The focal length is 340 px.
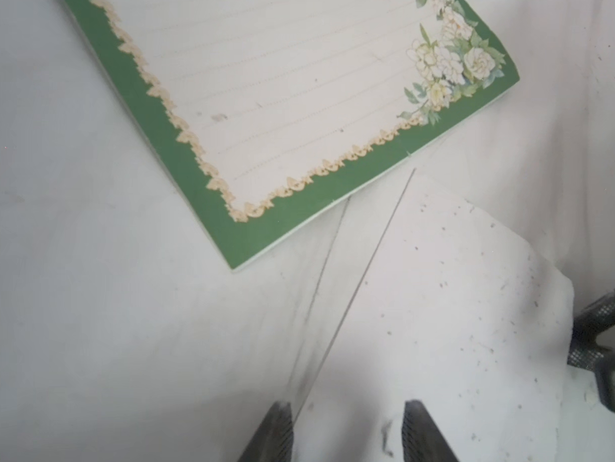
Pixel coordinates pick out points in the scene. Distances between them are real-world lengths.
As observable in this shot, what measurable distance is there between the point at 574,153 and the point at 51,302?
233 mm

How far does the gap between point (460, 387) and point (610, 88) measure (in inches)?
8.59

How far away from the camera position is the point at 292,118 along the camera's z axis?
0.126m

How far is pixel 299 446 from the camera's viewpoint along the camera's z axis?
9.9 cm

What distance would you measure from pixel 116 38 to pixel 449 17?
0.150m

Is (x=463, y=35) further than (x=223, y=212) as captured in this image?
Yes

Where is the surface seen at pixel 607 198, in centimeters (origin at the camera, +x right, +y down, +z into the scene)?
(16.8, -1.7, 16.9)

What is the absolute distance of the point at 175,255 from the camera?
0.104 meters

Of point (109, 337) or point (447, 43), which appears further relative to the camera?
point (447, 43)

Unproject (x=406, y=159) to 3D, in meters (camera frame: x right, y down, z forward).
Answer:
(0.042, -0.028, 0.137)

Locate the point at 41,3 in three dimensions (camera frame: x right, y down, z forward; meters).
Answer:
(-0.080, -0.065, 0.114)

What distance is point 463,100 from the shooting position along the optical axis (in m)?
0.154

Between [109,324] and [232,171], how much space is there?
5.3 cm

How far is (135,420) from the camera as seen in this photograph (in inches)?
3.60

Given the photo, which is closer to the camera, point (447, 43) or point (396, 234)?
point (396, 234)

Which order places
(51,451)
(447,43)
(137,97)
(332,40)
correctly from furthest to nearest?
(447,43)
(332,40)
(137,97)
(51,451)

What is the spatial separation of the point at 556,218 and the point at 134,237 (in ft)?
0.586

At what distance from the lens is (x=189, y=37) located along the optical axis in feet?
0.406

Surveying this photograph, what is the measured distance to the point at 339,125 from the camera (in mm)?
131

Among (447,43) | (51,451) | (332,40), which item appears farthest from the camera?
(447,43)

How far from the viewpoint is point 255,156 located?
0.388ft

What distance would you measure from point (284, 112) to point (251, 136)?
1.6 cm

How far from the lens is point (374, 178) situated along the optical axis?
128 millimetres
